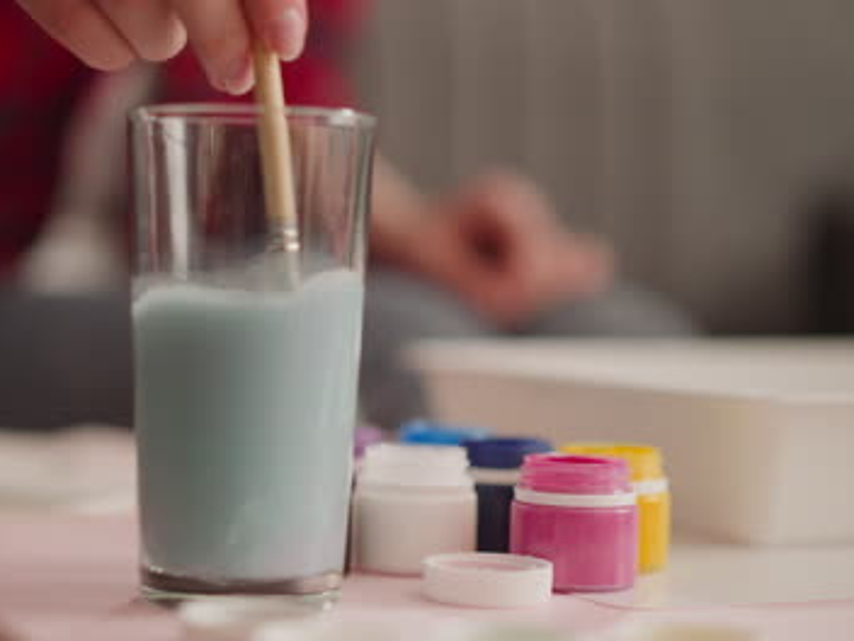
[request] Could you tell me how far apart the paint jar at x=578, y=520 and point x=428, y=496 really are (metres)? Digits only.
[reply] 0.052
[request] Check: the paint jar at x=578, y=520 nearer than 0.3 m to camera?
[reply] no
[request] Give me the depth of point x=498, y=489. Measure in metres. Digits only.
[reply] 0.680
